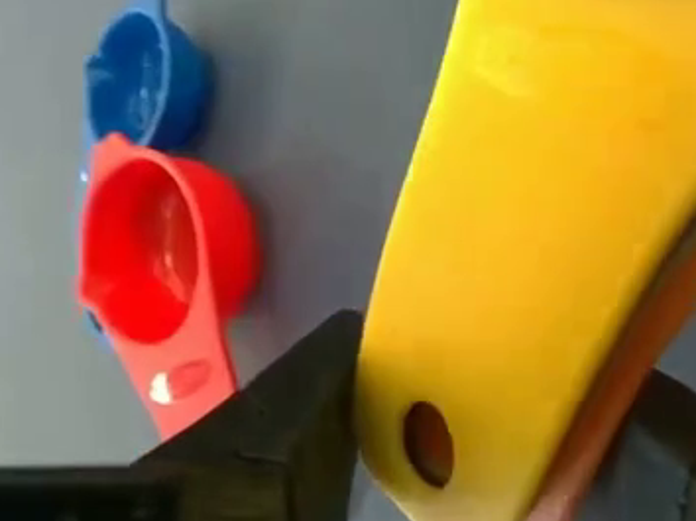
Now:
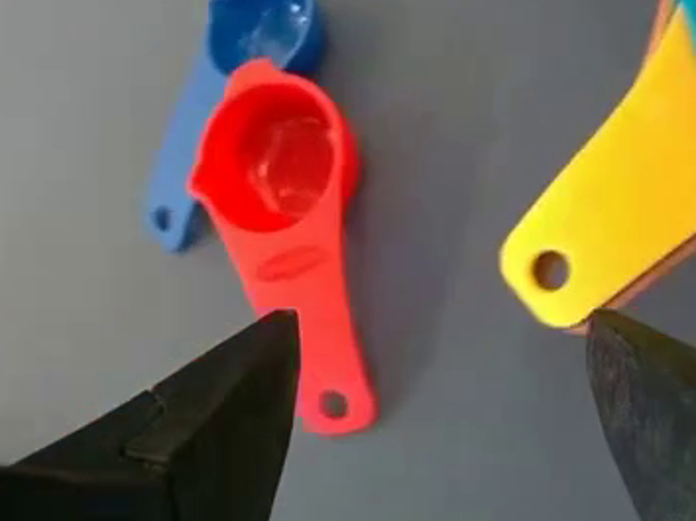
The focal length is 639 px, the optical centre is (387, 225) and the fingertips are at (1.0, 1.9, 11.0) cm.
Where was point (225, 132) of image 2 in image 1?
[105, 226]
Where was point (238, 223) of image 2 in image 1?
[131, 333]
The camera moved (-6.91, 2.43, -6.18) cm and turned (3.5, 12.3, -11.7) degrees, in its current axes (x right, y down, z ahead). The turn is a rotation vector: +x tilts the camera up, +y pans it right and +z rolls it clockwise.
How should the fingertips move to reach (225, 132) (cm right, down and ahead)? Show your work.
Match in image 1: (105, 226)
Lens distortion: small
Corrected for the turn = (105, 226) rotated by (-3.5, -12.3, 11.7) degrees = (-75, 188)
Parallax in x = -75 − 225 = -300 px
Pixels from centre = -75 − 387 = -462 px
Depth = (focal length × move right − pixels from centre × move ahead) / parallax = (639 × (-6.91) − (-462) × (-6.18)) / (-300) = (-4415.49 − 2855.16) / (-300) = -7270.65 / (-300) = 24.2 cm
Right of the camera = (x − centre x) × depth / focal length = (225 − 387) × 24.2 / 639 = -6.1 cm
Down from the camera = (y − centre y) × depth / focal length = (132 − 225) × 24.2 / 639 = -3.5 cm
From the fingertips = (right, down, depth) − fingertips = (-6.1, -3.5, 24.2) − (1.0, 1.9, 11.0) = (-7.1, -5.4, 13.2) cm
Would the fingertips close on that exact spot? no
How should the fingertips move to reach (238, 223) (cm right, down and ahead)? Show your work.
Match in image 1: (131, 333)
Lens distortion: small
Corrected for the turn = (131, 333) rotated by (-3.5, -12.3, 11.7) degrees = (-74, 313)
Parallax in x = -74 − 238 = -312 px
Pixels from centre = -74 − 387 = -461 px
Depth = (focal length × move right − pixels from centre × move ahead) / parallax = (639 × (-6.91) − (-461) × (-6.18)) / (-312) = (-4415.49 − 2848.98) / (-312) = -7264.47 / (-312) = 23.3 cm
Right of the camera = (x − centre x) × depth / focal length = (238 − 387) × 23.3 / 639 = -5.4 cm
Down from the camera = (y − centre y) × depth / focal length = (223 − 225) × 23.3 / 639 = -0.1 cm
From the fingertips = (right, down, depth) − fingertips = (-5.4, -0.1, 23.3) − (1.0, 1.9, 11.0) = (-6.4, -2.0, 12.3) cm
Would the fingertips close on that exact spot? no
